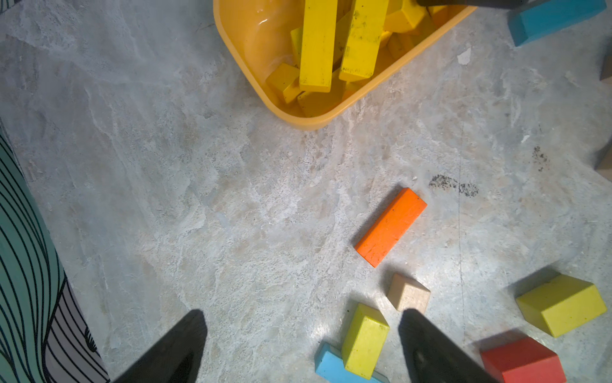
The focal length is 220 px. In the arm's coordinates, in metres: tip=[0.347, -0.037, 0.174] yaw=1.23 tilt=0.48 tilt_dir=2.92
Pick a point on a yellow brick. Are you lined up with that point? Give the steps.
Yellow brick: pixel (313, 29)
Going straight down, the gripper lands at: (311, 241)
Offset right in the image ≈ 0.004 m
Offset up in the image ≈ 0.190 m
Image right, in the arm's axes = (cos(yaw), sin(yaw)) = (cos(1.23), sin(1.23)) = (0.334, 0.942)
Image up, in the arm's axes = (-sin(yaw), cos(yaw)) = (-0.942, 0.334)
Move = offset right × image right + offset up × image up = 0.004 × (0.334, 0.942) + 0.190 × (-0.942, 0.334) = (-0.178, 0.067) m
New position = tip + move = (0.347, -0.037) + (-0.178, 0.067) = (0.169, 0.030) m
Distance to move = √((-0.178)² + 0.067²) = 0.190 m
Lined up (within 0.02 m)? 0.190 ≥ 0.02, so no
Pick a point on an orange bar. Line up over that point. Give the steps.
Orange bar: pixel (406, 206)
Going straight down, the gripper lands at: (311, 241)
Offset right in the image ≈ 0.106 m
Offset up in the image ≈ 0.039 m
Image right, in the arm's axes = (cos(yaw), sin(yaw)) = (cos(1.23), sin(1.23)) = (0.334, 0.942)
Image up, in the arm's axes = (-sin(yaw), cos(yaw)) = (-0.942, 0.334)
Move = offset right × image right + offset up × image up = 0.106 × (0.334, 0.942) + 0.039 × (-0.942, 0.334) = (-0.001, 0.113) m
New position = tip + move = (0.347, -0.037) + (-0.001, 0.113) = (0.346, 0.076) m
Distance to move = √((-0.001)² + 0.113²) = 0.113 m
Lined up to begin with (within 0.02 m)? 0.113 ≥ 0.02, so no
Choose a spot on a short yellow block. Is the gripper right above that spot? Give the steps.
Short yellow block: pixel (368, 330)
Going straight down, the gripper lands at: (311, 241)
Offset right in the image ≈ 0.061 m
Offset up in the image ≈ -0.081 m
Image right, in the arm's axes = (cos(yaw), sin(yaw)) = (cos(1.23), sin(1.23)) = (0.334, 0.942)
Image up, in the arm's axes = (-sin(yaw), cos(yaw)) = (-0.942, 0.334)
Move = offset right × image right + offset up × image up = 0.061 × (0.334, 0.942) + (-0.081) × (-0.942, 0.334) = (0.097, 0.030) m
New position = tip + move = (0.347, -0.037) + (0.097, 0.030) = (0.444, -0.007) m
Distance to move = √(0.097² + 0.030²) = 0.102 m
Lined up (within 0.02 m)? 0.102 ≥ 0.02, so no
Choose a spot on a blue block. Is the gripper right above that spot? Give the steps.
Blue block: pixel (551, 16)
Going straight down, the gripper lands at: (311, 241)
Offset right in the image ≈ 0.258 m
Offset up in the image ≈ 0.229 m
Image right, in the arm's axes = (cos(yaw), sin(yaw)) = (cos(1.23), sin(1.23)) = (0.334, 0.942)
Image up, in the arm's axes = (-sin(yaw), cos(yaw)) = (-0.942, 0.334)
Move = offset right × image right + offset up × image up = 0.258 × (0.334, 0.942) + 0.229 × (-0.942, 0.334) = (-0.130, 0.320) m
New position = tip + move = (0.347, -0.037) + (-0.130, 0.320) = (0.217, 0.283) m
Distance to move = √((-0.130)² + 0.320²) = 0.345 m
Lined up (within 0.02 m)? 0.345 ≥ 0.02, so no
